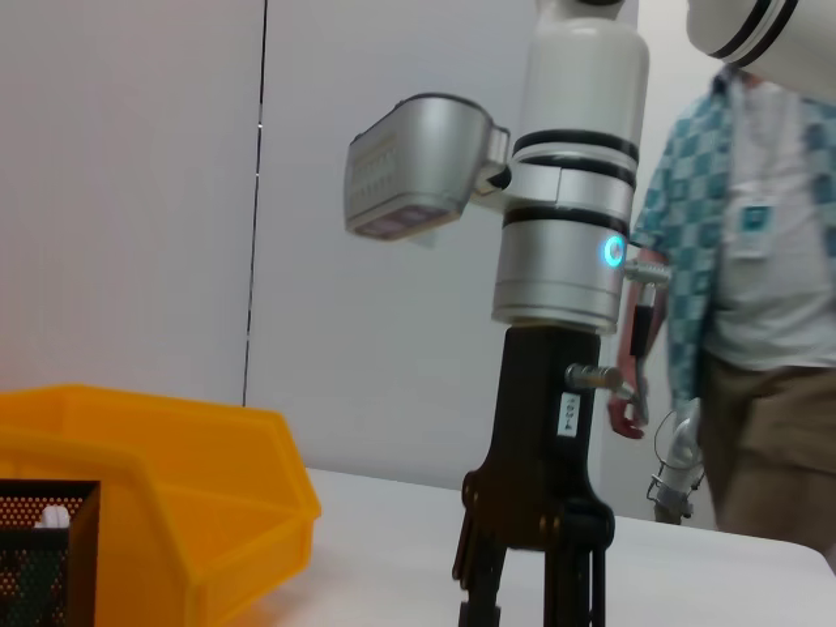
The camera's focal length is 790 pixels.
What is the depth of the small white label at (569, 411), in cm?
34.9
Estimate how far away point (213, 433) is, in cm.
54.3
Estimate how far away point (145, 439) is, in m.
0.56
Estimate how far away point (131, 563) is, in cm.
41.3
